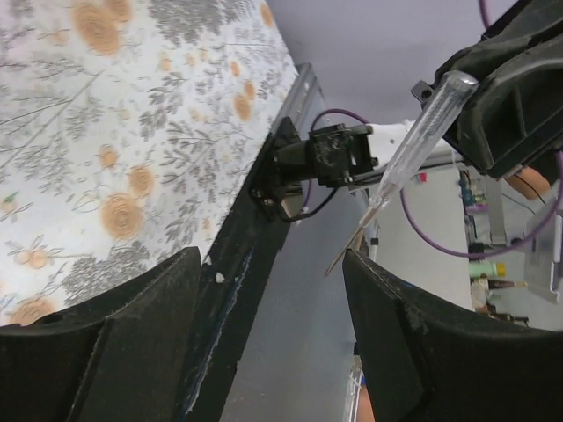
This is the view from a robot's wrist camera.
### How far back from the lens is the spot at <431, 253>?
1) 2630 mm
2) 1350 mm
1

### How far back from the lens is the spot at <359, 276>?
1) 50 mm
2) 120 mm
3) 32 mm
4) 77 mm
2

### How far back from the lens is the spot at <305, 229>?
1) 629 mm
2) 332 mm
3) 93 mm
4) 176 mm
1

